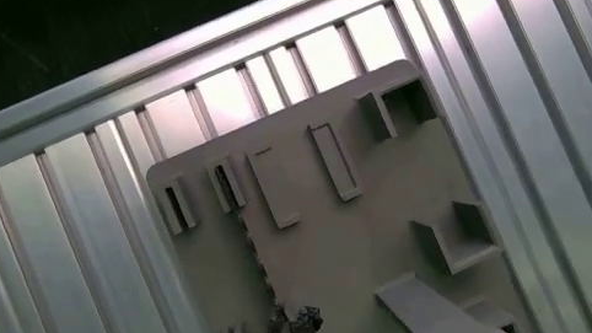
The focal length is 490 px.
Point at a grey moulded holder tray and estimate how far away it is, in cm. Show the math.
Pixel: (324, 199)
Opposite edges: (199, 305), (470, 189)
Span in pixels = sqrt((470 - 199)^2 + (305 - 189)^2) = 295 px
True span: about 20.9 cm
Depth = focal length * true span / span in pixels = 490 * 20.9 / 295 = 34.7 cm
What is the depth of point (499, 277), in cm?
34.4
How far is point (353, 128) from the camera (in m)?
0.347
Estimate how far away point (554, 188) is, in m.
0.352
